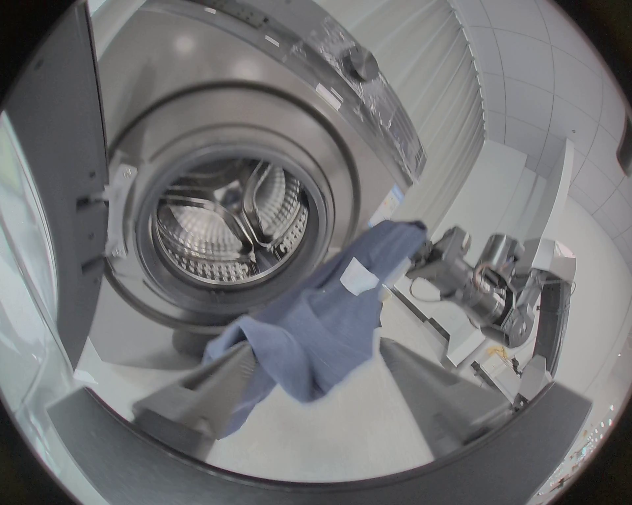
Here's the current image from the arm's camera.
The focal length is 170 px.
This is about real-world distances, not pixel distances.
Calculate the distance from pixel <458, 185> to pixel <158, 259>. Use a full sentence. The 3D distance between pixel <458, 185> and pixel <158, 259> comes to 283.7 centimeters.
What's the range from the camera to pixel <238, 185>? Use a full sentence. Seen from the camera, pixel <238, 185> lies at a depth of 45.2 centimeters.
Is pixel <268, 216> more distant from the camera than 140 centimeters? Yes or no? No.
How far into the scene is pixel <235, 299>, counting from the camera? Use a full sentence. Along the camera's viewing axis, pixel <235, 299> is 34.2 centimeters out.
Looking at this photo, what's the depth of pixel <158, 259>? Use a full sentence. The camera sees pixel <158, 259> at a depth of 23.1 centimeters.
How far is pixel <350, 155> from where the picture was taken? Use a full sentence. The distance from the camera to pixel <350, 155> is 25.2 centimeters.
